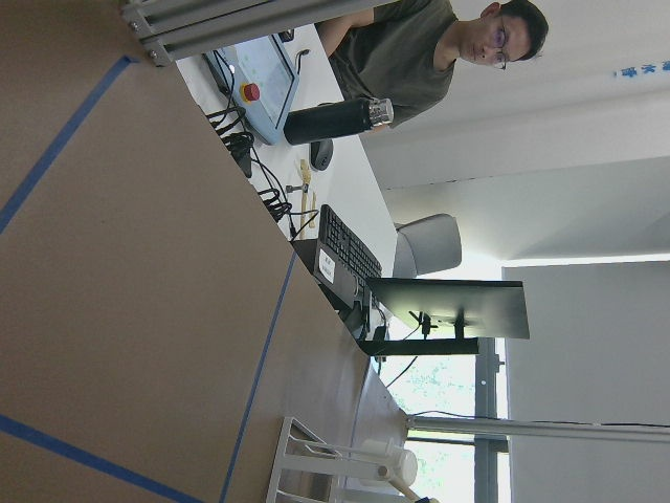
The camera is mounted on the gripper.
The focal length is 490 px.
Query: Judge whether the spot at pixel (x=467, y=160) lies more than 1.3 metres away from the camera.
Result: Yes.
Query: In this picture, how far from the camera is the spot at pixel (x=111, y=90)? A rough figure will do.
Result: Roughly 47 centimetres.
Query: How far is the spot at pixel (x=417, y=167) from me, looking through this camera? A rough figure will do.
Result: Roughly 246 centimetres.
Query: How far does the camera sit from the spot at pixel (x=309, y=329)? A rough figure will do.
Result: Roughly 85 centimetres.
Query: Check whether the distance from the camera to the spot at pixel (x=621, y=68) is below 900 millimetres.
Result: No.
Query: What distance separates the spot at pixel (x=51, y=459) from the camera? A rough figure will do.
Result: Roughly 39 centimetres.
